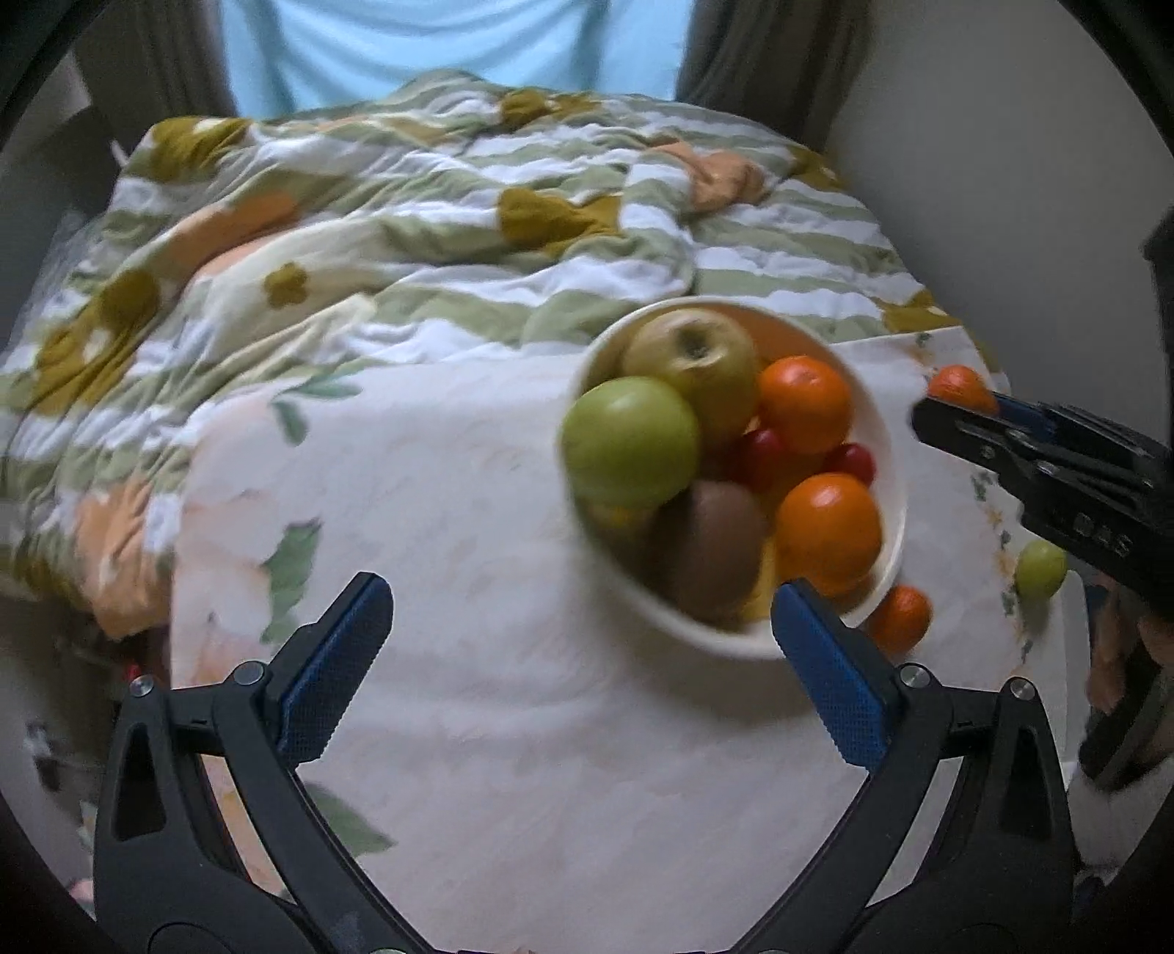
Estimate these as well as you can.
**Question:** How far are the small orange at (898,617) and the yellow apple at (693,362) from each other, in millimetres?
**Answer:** Straight line: 174 mm.

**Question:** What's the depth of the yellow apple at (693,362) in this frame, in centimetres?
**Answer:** The depth is 19.4 cm.

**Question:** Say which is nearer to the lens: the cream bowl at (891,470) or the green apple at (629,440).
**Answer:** The green apple, by the look of it.

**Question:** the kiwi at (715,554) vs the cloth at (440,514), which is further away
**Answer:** It's the cloth.

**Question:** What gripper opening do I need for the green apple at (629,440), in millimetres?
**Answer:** That'd be about 56 mm.

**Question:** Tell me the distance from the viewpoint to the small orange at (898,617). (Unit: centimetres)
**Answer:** About 18.6 cm.

